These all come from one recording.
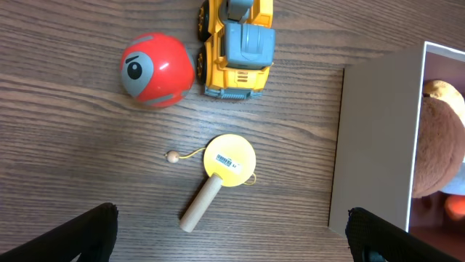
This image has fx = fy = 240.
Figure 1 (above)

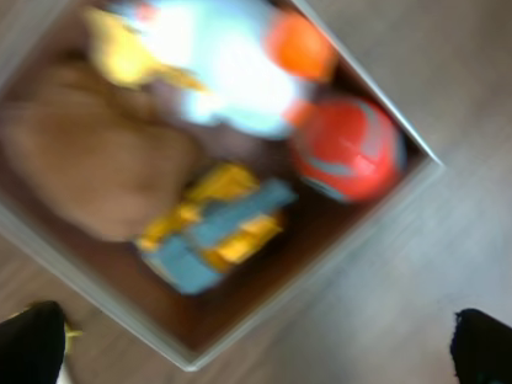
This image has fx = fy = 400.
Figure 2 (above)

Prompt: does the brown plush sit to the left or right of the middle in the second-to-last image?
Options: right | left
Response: right

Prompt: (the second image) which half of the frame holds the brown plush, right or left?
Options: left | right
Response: left

